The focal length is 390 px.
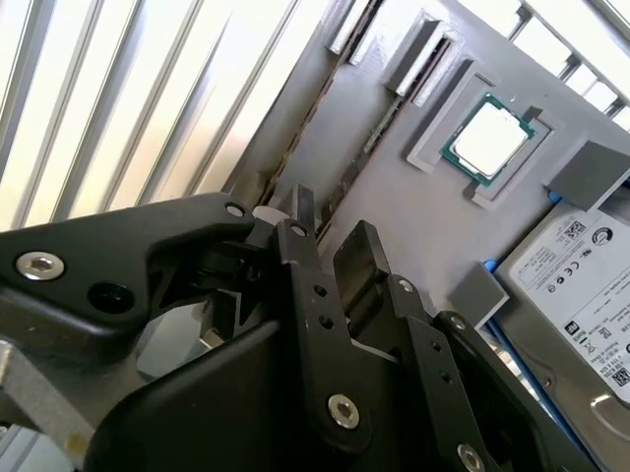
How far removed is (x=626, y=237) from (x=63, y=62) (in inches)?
11.56

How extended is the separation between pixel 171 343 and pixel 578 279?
263 mm

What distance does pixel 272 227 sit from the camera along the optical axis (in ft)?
0.407

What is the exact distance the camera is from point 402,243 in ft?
0.807

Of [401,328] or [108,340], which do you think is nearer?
[108,340]

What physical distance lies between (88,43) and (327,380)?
211 millimetres

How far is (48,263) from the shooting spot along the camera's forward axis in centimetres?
6.2

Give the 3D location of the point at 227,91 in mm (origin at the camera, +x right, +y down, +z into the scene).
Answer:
(-46, -76, 206)

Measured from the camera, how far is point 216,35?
194 mm

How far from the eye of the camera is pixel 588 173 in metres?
0.208

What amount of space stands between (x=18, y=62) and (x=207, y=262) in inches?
7.14

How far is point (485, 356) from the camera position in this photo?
0.104 meters

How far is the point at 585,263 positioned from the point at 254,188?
7.11 inches

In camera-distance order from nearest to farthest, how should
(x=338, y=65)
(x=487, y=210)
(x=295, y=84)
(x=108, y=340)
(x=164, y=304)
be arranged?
(x=108, y=340), (x=164, y=304), (x=338, y=65), (x=295, y=84), (x=487, y=210)

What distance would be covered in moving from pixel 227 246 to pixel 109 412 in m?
0.055

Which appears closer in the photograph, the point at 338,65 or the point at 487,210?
the point at 338,65

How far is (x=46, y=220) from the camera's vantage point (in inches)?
9.31

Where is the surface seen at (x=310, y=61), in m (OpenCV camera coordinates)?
(-0.002, -0.089, 0.197)

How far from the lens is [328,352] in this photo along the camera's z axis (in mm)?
72

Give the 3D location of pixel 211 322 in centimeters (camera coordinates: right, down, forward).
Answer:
(-5.1, 4.3, 19.2)

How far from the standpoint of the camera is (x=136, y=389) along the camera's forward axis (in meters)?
0.061

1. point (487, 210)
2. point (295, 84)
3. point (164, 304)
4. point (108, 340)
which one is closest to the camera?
point (108, 340)

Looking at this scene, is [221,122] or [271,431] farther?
[221,122]
